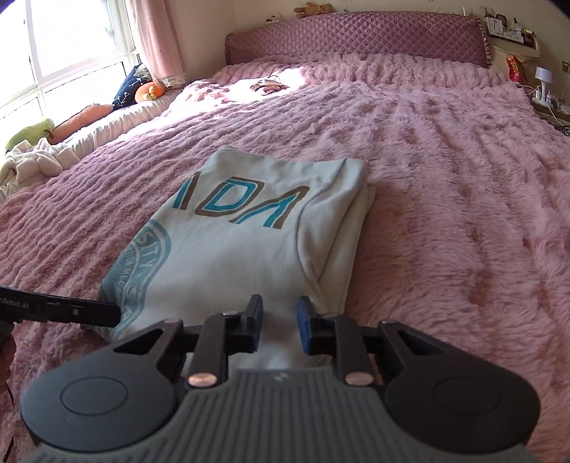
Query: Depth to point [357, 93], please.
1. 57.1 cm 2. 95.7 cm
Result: 2
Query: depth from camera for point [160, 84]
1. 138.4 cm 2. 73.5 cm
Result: 1
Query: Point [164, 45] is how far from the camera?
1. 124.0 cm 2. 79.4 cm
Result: 1
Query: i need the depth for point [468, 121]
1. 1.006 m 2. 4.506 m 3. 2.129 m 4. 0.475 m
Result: 4
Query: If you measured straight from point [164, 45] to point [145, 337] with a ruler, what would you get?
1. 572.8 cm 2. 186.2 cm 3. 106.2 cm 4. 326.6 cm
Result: 2
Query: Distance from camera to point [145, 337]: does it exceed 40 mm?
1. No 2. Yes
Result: 2
